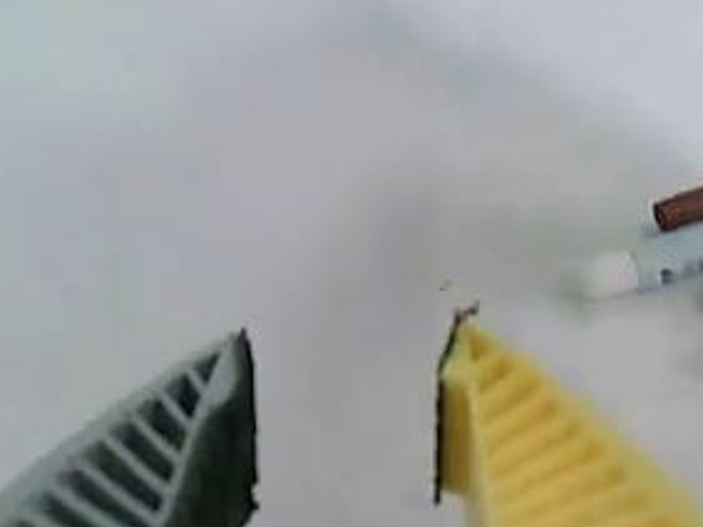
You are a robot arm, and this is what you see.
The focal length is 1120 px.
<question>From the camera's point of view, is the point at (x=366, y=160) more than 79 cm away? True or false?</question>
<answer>False</answer>
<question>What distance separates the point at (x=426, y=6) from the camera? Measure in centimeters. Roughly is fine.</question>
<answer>41</answer>
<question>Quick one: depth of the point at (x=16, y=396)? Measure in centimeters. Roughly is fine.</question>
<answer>32</answer>
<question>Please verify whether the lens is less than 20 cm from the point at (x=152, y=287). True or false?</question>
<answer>False</answer>
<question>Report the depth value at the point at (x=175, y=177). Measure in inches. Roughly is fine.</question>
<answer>15</answer>
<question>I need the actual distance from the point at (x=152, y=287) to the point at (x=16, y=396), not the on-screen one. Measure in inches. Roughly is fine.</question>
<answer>2</answer>
